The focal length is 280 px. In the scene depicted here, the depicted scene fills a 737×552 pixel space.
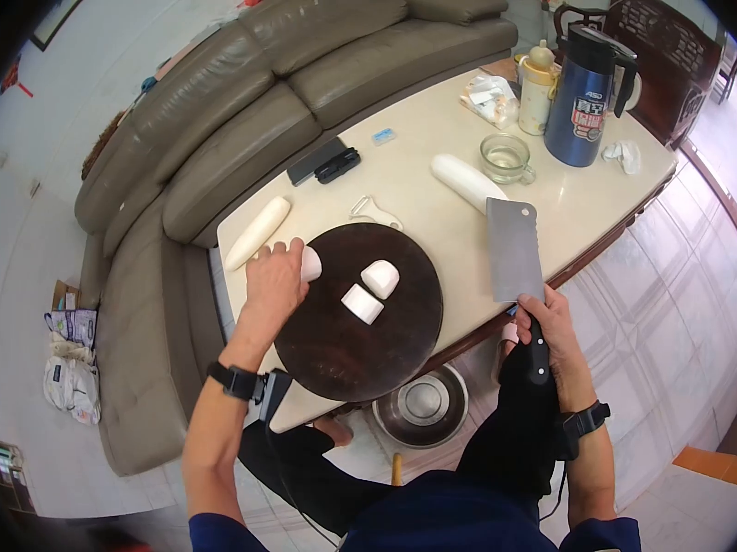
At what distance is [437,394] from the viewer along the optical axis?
2.759 feet

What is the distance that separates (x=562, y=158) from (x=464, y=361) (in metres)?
0.678

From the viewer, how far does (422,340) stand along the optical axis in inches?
16.28

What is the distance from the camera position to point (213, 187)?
1.053 metres

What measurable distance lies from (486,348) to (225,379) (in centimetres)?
78.6

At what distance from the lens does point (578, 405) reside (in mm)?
270

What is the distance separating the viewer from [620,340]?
0.686 m

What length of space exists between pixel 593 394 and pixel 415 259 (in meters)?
0.348

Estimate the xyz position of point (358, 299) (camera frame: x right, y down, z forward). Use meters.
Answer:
(-0.015, 0.034, 0.416)

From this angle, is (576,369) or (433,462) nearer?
(576,369)

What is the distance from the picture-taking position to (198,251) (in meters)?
1.380

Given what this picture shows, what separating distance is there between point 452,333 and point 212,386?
0.373 m

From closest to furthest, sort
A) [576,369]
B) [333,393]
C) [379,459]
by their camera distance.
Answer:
[576,369] → [333,393] → [379,459]

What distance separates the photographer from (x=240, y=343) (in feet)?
0.994

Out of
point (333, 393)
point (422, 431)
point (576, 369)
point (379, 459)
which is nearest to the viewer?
point (576, 369)

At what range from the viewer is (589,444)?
0.238 metres

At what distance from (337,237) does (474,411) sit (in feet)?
2.266

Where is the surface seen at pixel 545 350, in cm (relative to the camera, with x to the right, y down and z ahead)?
(23.5, 9.8, 31.5)

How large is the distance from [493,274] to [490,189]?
17.2 cm

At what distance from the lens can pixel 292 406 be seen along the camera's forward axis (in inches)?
19.41

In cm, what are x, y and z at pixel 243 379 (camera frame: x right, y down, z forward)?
(-14.8, 11.9, 29.4)

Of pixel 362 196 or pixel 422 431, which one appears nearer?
pixel 362 196

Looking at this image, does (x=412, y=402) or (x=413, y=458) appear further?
(x=412, y=402)
